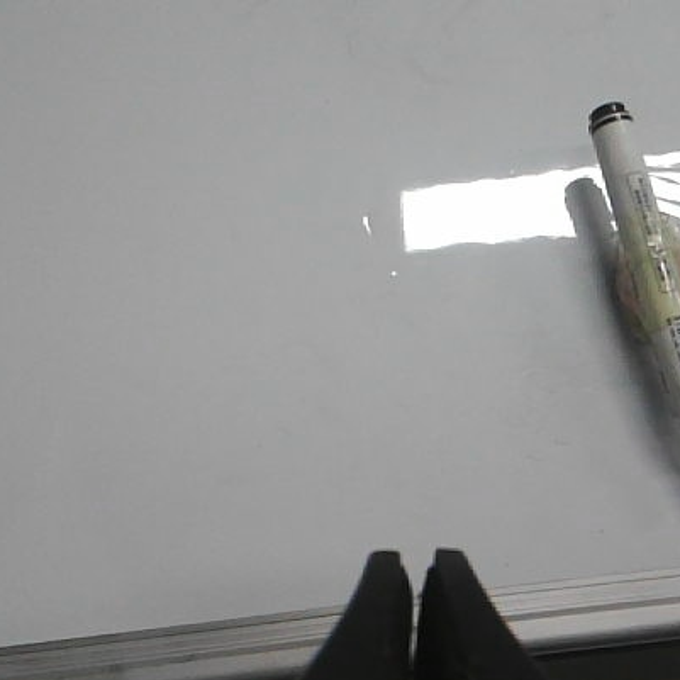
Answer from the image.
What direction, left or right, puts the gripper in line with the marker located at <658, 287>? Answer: right
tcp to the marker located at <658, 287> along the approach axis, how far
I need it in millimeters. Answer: 179
